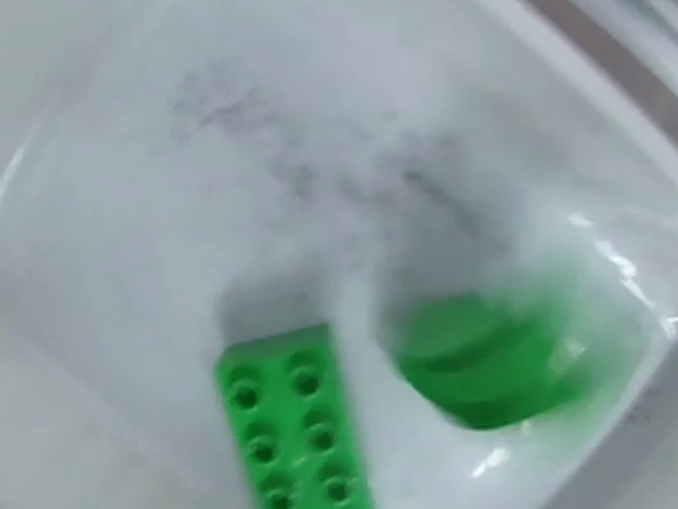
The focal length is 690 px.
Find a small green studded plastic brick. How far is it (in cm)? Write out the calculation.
Position in the image: (281, 390)
Endpoints: (243, 460), (352, 433)
Apparent size = √((352 − 243)² + (460 − 433)²) = 112 px
Physical size ≈ 3.0 cm
Distance from the camera = focal length × physical size ÷ apparent size = 690 × 3.0 ÷ 112 = 18.5 cm
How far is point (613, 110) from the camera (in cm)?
11.9
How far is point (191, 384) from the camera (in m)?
0.199
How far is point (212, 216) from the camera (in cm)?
18.8
